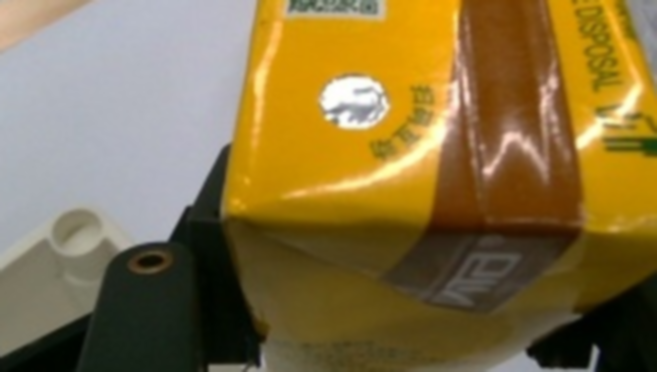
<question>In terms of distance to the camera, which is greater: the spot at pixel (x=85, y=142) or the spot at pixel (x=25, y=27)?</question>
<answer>the spot at pixel (x=25, y=27)</answer>
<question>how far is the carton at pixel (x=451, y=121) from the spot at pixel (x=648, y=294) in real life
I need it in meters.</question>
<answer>~0.038m</answer>
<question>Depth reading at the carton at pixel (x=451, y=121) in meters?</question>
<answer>~0.054m</answer>
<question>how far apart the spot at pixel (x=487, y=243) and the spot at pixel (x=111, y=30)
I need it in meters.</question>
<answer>~0.321m</answer>
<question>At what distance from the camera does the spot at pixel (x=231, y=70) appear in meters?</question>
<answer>~0.318m</answer>
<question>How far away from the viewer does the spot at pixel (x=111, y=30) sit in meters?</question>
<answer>~0.317m</answer>
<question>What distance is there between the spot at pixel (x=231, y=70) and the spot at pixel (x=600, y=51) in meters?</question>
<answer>~0.281m</answer>
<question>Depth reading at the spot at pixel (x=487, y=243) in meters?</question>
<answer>~0.052m</answer>
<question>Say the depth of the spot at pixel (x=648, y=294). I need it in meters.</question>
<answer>~0.068m</answer>
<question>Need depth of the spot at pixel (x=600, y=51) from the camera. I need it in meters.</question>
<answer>~0.059m</answer>
